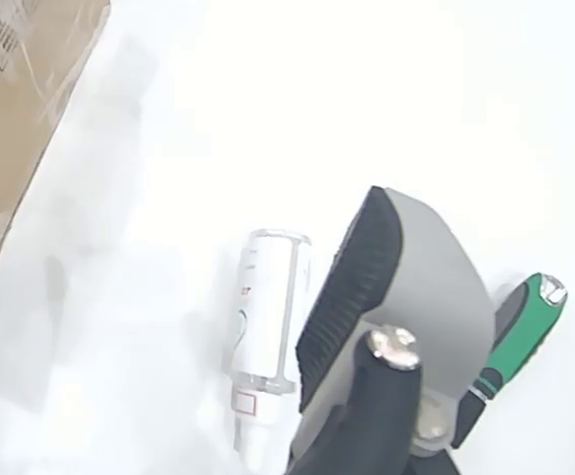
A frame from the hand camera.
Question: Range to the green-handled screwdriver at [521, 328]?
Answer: roughly 34.5cm

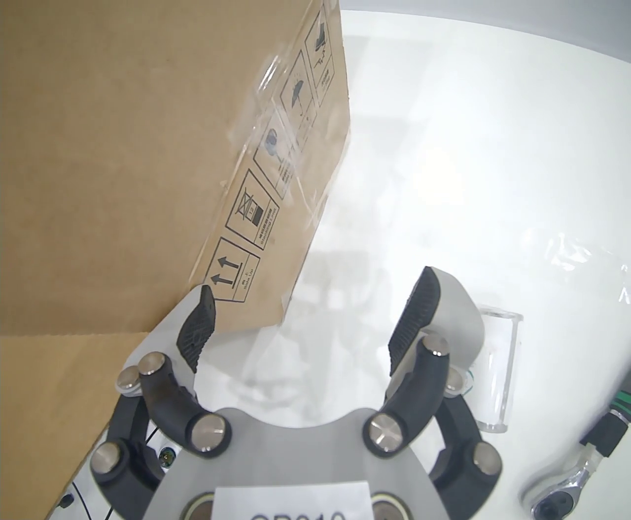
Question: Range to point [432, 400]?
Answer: roughly 6.5cm

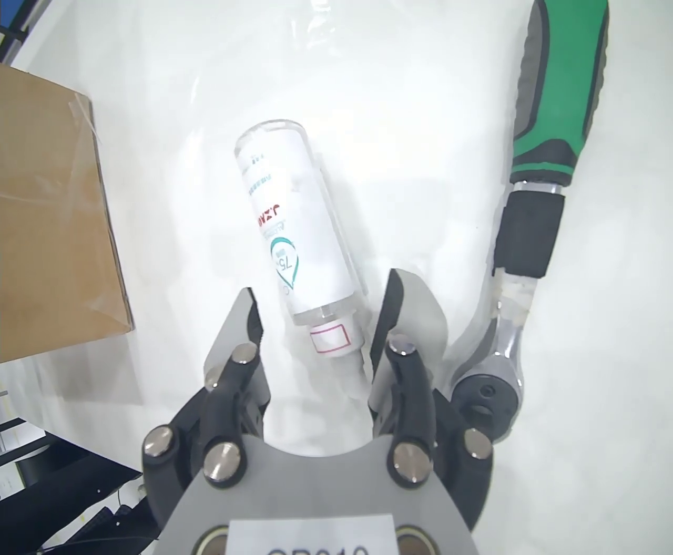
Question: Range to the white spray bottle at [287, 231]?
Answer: roughly 11.4cm

